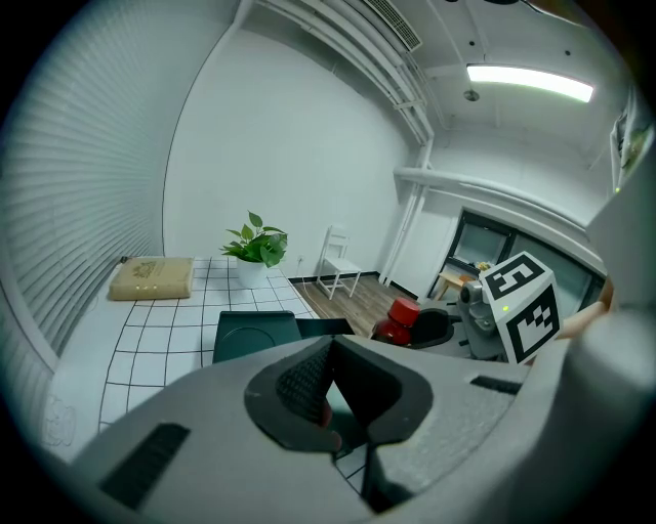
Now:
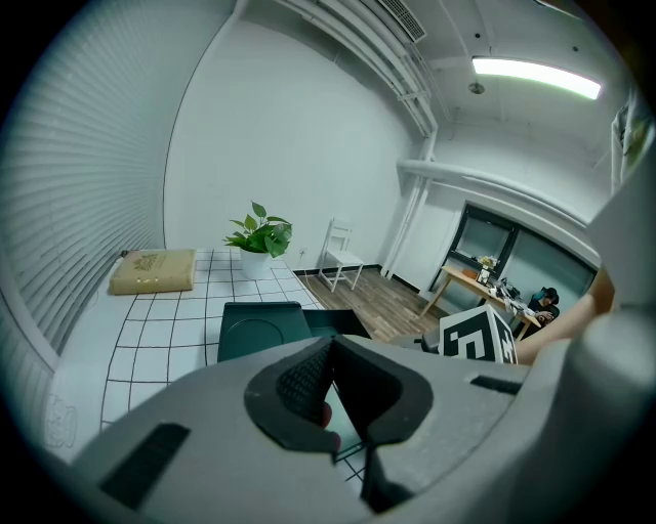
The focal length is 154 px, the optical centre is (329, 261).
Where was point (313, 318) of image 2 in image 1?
[306, 327]
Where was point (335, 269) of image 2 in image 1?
[333, 276]
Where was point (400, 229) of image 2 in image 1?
[397, 236]
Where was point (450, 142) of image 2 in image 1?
[446, 150]
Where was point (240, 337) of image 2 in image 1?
[234, 345]
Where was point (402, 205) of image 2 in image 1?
[399, 212]
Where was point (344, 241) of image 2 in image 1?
[342, 248]
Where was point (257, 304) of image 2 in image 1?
[252, 313]
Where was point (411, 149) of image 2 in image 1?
[408, 157]
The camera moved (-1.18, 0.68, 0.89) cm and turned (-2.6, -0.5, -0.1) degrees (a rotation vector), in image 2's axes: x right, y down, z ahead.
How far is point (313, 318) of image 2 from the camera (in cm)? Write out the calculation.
In image 1: (306, 327)
Lens distortion: small
Corrected for the turn = (306, 327) rotated by (2.6, 0.5, 0.1) degrees = (308, 319)
Parallax in x = 308 - 313 = -5 px, too small to triangulate
Depth by eye ~ 32.2 cm
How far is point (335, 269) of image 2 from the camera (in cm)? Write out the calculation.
In image 1: (333, 276)
Lens distortion: small
Corrected for the turn = (333, 276) rotated by (2.6, 0.5, 0.1) degrees = (334, 269)
Parallax in x = 334 - 335 = -1 px, too small to triangulate
Depth by eye ~ 243.9 cm
